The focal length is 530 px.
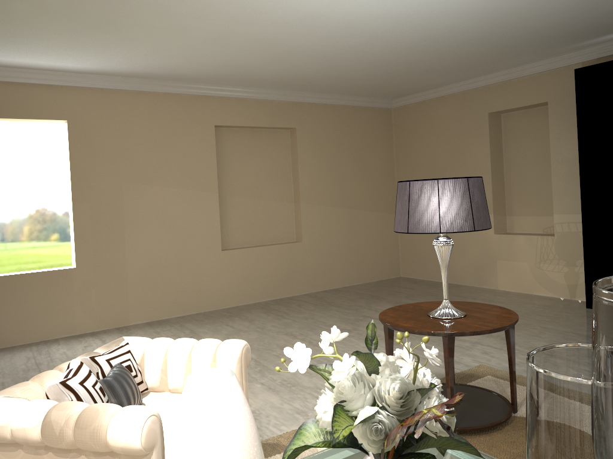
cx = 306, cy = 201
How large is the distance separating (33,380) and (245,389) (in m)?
0.79

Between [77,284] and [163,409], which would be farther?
[77,284]

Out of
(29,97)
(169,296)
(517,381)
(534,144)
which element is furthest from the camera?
(534,144)

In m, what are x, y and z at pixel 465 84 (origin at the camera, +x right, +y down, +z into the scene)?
(1.80, -1.32, 5.99)

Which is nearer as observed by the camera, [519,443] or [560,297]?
[519,443]

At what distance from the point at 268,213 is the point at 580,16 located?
11.9 feet

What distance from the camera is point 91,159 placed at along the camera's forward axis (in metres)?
4.90

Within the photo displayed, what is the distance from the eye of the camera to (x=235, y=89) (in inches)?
225

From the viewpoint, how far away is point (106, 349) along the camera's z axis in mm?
2218

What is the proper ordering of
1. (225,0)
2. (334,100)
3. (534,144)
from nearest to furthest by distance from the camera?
(225,0), (534,144), (334,100)

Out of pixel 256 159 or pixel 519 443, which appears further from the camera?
pixel 256 159

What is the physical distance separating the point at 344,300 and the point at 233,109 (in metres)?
2.38

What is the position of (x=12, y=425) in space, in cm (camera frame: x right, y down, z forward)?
(-88, 68, 159)

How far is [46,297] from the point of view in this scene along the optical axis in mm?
4664

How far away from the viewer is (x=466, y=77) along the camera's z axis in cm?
589

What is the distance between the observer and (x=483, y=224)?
2476mm

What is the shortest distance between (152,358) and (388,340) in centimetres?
115

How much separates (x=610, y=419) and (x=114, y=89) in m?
5.06

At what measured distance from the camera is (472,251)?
6074 mm

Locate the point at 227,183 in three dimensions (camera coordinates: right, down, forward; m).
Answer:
(-0.87, -0.19, 5.83)

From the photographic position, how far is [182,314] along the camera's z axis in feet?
17.6

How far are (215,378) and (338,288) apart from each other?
200 inches

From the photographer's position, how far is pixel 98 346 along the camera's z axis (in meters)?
4.34
